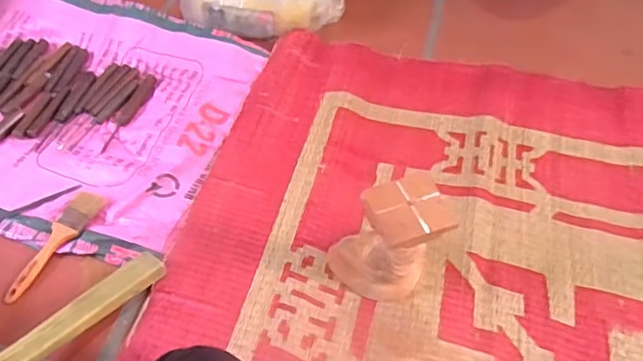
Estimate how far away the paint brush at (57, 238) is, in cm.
77.7
